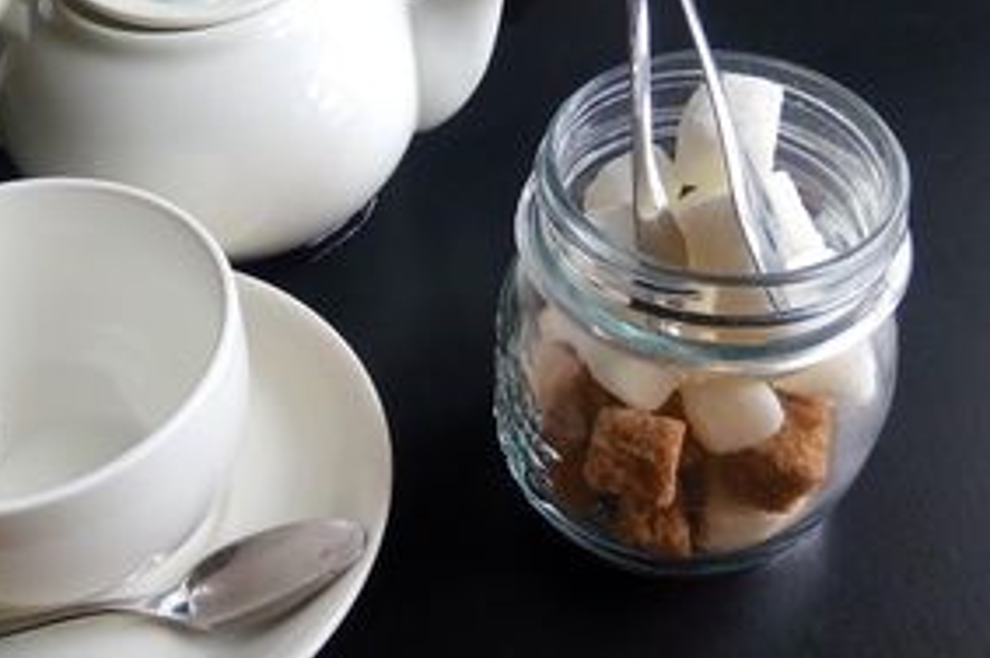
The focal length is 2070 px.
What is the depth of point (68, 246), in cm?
45.3
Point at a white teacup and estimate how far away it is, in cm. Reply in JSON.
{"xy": [8, 383], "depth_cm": 47.4}
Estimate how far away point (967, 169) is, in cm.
52.6
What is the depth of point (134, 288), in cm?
45.2
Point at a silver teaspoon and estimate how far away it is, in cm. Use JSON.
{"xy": [180, 603], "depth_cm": 41.4}
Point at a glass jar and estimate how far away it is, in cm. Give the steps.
Location: (694, 348)
Edge pixels: (613, 561), (806, 71)
Span in pixels = √((806 − 613)² + (561 − 71)²) = 527 px
Actual span ≈ 10.6 cm
Depth = focal length × actual span / span in pixels = 2070 × 10.6 / 527 = 41.6 cm
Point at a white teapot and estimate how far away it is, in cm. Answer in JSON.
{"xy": [222, 54], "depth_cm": 46.6}
